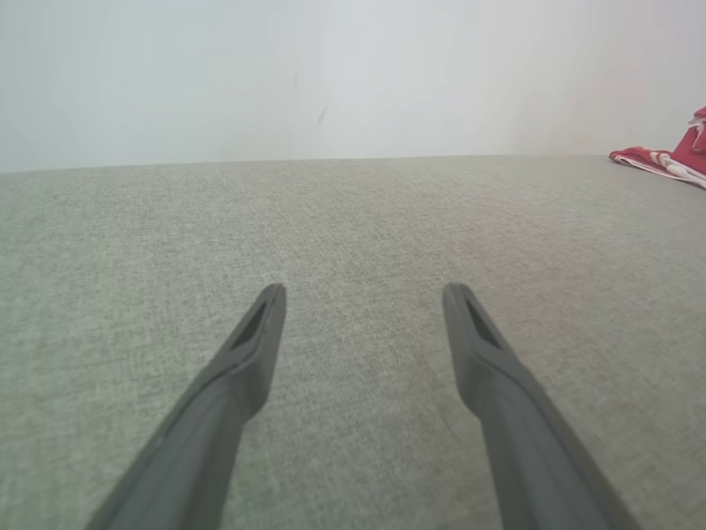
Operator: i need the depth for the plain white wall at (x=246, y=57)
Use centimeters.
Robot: 39.1 cm.
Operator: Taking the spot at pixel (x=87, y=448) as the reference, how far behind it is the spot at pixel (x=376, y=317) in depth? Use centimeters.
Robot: 4.5 cm.
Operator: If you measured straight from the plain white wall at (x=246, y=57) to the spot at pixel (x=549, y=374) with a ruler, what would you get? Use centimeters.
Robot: 40.0 cm.
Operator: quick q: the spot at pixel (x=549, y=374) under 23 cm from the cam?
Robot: Yep.
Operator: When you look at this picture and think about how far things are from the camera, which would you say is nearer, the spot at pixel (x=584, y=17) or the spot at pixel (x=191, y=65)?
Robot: The spot at pixel (x=191, y=65).
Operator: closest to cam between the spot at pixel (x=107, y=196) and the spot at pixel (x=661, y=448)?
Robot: The spot at pixel (x=661, y=448).
